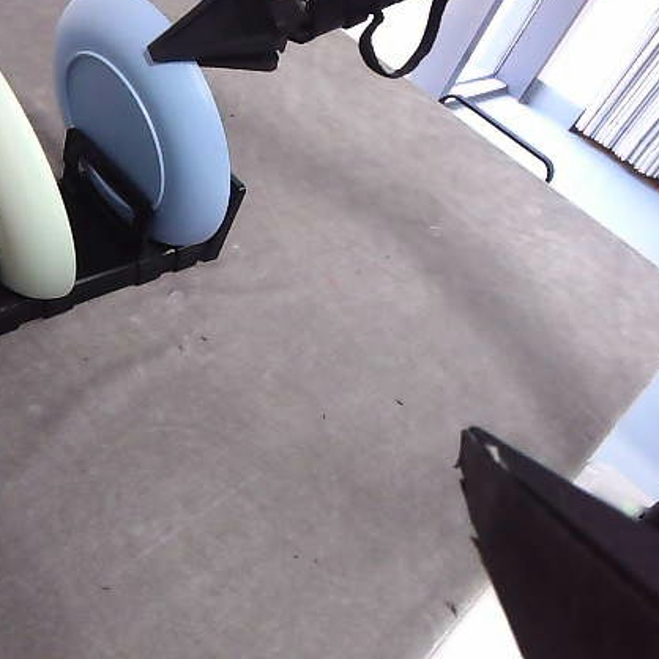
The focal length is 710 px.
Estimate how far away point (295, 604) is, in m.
0.420
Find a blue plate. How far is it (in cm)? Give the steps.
Position in the image: (147, 111)
Opposite edges: (71, 2), (218, 227)
Span in pixels = √((218 − 71)² + (227 − 2)²) = 269 px
Actual span ≈ 18.2 cm
Depth = focal length × actual span ÷ span in pixels = 710 × 18.2 ÷ 269 = 48.0 cm
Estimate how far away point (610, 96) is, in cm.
326.1
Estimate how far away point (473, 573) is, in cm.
48.0
